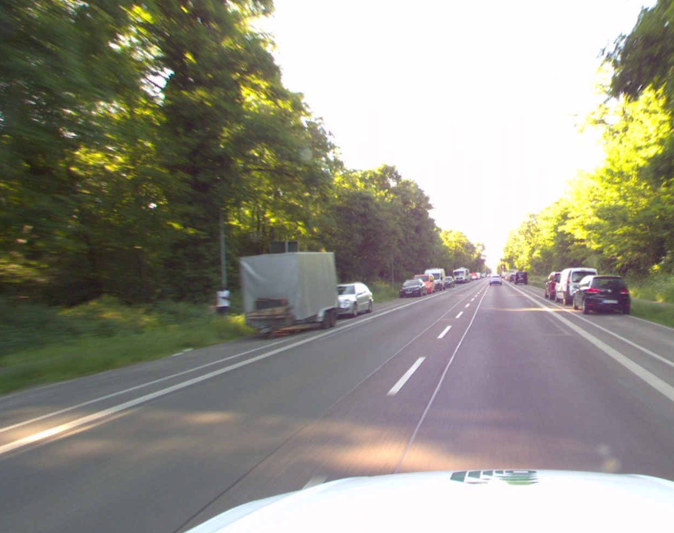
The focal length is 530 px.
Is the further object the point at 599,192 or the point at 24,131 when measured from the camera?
the point at 599,192

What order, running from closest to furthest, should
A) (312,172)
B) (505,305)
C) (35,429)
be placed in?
(35,429)
(505,305)
(312,172)

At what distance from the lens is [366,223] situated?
2065 inches

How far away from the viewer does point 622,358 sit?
8.20 metres

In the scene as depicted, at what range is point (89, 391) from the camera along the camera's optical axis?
9.72m

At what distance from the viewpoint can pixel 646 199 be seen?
33.1 meters

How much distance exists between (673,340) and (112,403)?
10.2 m

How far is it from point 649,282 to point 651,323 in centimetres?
2047

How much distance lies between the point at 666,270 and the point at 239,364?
29156 millimetres

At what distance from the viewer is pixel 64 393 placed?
9.60 m

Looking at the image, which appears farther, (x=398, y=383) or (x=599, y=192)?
(x=599, y=192)

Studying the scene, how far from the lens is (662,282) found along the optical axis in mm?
24958

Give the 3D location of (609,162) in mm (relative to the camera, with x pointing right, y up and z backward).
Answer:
(18990, 7287, -33552)

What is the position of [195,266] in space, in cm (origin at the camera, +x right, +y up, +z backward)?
(-588, -1, -2659)

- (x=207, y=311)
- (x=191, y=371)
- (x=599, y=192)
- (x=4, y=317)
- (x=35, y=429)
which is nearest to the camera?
(x=35, y=429)

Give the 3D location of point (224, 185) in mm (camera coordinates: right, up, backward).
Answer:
(-4520, 3522, -25739)

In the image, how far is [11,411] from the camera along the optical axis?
866 centimetres

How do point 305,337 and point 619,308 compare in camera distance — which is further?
point 619,308

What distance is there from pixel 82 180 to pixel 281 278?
65.1 feet

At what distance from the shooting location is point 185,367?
37.2ft

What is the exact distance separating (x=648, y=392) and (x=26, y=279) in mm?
27770

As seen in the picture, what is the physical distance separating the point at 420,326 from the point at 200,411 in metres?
9.55

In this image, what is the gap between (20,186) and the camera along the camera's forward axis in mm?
25156
